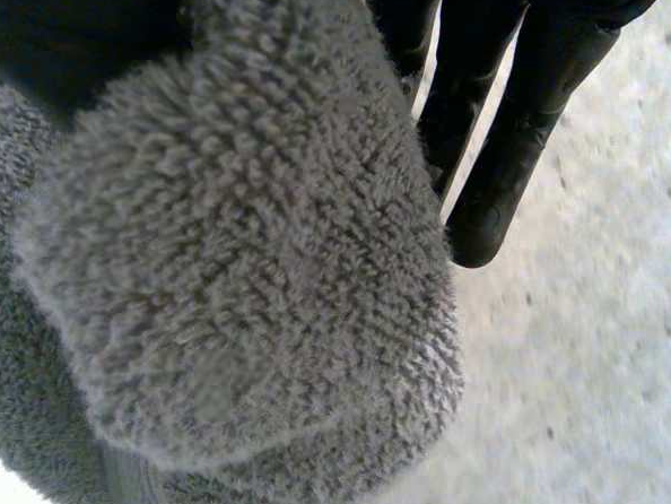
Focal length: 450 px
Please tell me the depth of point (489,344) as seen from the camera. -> 45.3cm
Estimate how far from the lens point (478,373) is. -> 44.6cm
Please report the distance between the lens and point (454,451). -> 42.7cm
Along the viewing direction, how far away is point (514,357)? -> 45.0cm
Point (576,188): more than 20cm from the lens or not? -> yep
